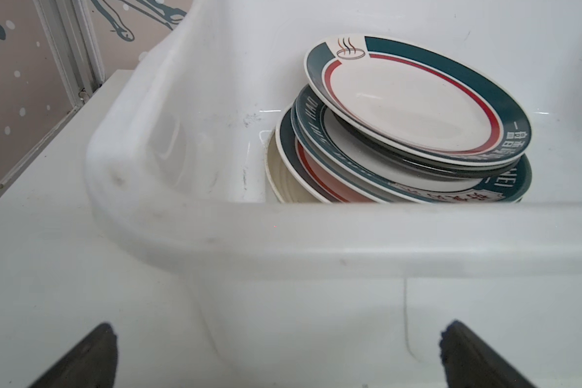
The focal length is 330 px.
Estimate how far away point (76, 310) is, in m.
0.21
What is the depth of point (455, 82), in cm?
30.4
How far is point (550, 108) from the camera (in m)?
0.37
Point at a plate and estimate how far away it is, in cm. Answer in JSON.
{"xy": [409, 97], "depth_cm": 29.5}
